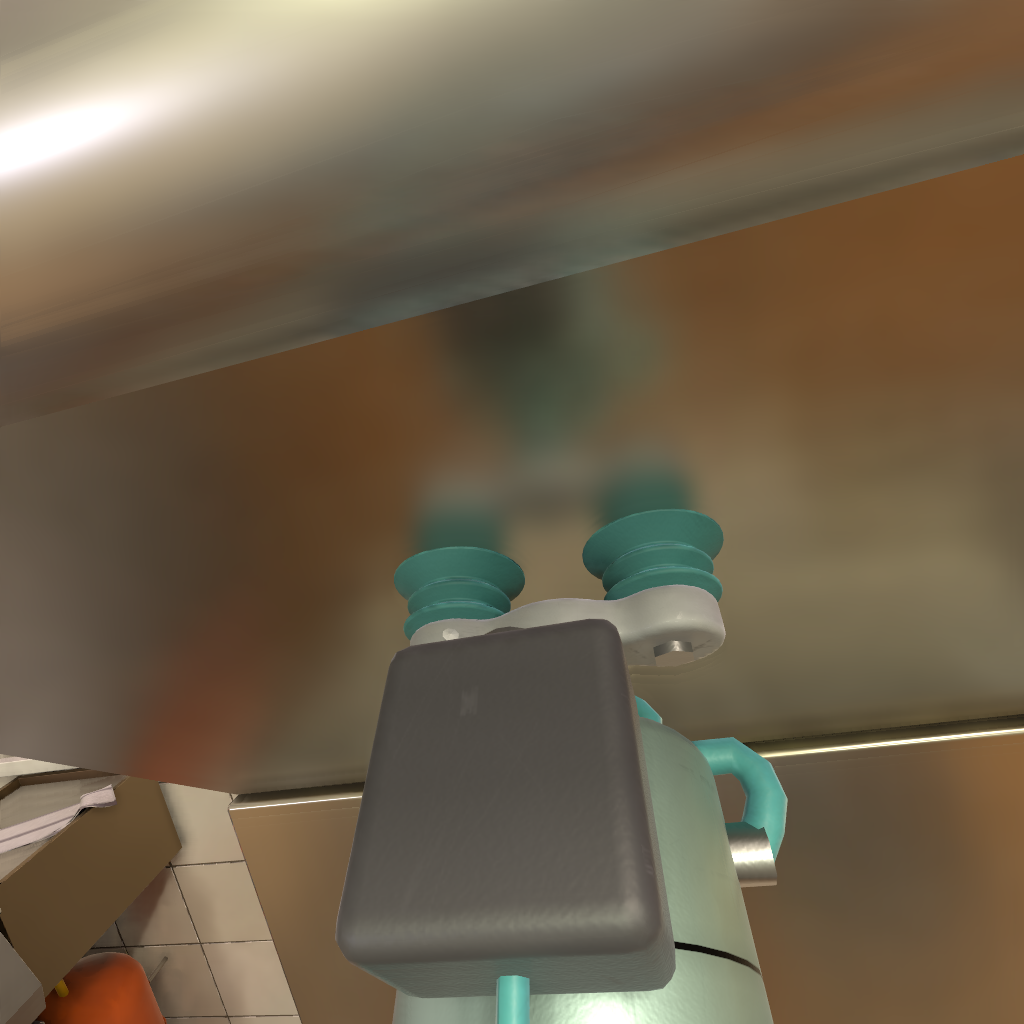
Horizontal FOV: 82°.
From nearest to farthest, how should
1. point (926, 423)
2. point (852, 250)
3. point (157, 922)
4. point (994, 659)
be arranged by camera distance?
1. point (852, 250)
2. point (926, 423)
3. point (994, 659)
4. point (157, 922)

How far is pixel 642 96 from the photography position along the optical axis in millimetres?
18

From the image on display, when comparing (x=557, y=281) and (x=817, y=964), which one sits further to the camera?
(x=817, y=964)

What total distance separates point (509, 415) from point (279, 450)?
0.041 metres

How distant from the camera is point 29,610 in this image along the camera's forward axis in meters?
0.151

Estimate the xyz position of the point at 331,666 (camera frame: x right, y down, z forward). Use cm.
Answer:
(-6.2, 5.3, 20.0)

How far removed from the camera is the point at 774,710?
0.290 meters

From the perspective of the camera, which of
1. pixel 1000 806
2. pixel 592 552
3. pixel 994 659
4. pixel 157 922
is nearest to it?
pixel 592 552

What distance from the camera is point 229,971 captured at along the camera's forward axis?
1301mm

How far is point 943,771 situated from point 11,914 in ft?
4.173

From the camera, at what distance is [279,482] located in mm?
111

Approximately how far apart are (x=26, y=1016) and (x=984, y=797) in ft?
3.847

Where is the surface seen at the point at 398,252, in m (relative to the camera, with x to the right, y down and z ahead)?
(-0.004, -0.010, 0.023)

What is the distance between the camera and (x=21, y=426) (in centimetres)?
9.4

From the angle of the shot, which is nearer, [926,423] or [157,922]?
[926,423]

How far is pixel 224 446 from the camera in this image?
0.101m

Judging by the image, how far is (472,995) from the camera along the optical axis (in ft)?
0.210

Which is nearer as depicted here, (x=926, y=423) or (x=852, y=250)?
(x=852, y=250)

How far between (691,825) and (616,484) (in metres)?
0.061

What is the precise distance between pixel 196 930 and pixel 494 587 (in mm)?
1621

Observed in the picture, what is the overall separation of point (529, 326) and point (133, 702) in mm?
227

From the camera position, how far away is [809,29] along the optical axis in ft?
0.057

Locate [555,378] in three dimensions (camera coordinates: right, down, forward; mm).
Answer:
(7, -21, 91)
